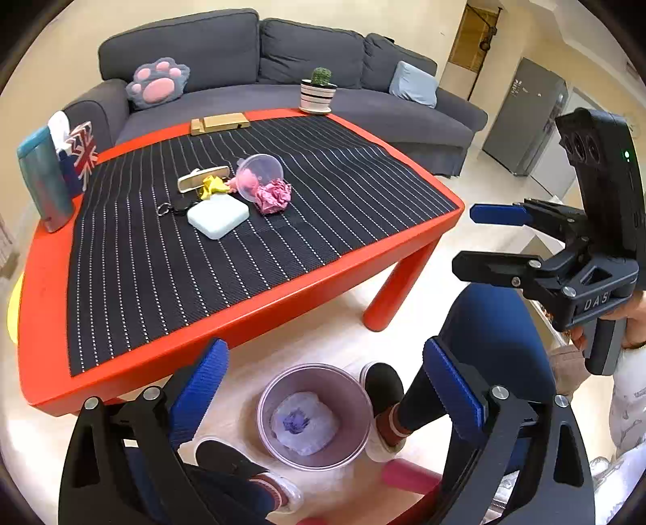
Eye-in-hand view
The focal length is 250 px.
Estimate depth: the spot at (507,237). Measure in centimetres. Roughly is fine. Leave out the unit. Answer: 131
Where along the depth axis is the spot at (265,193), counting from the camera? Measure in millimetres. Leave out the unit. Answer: 259
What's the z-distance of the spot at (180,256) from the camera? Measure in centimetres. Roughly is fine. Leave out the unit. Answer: 22
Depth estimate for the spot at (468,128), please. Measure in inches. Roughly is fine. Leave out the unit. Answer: 52
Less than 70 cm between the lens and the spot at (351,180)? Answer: yes
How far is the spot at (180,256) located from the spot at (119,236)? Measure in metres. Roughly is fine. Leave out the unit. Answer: 0.10
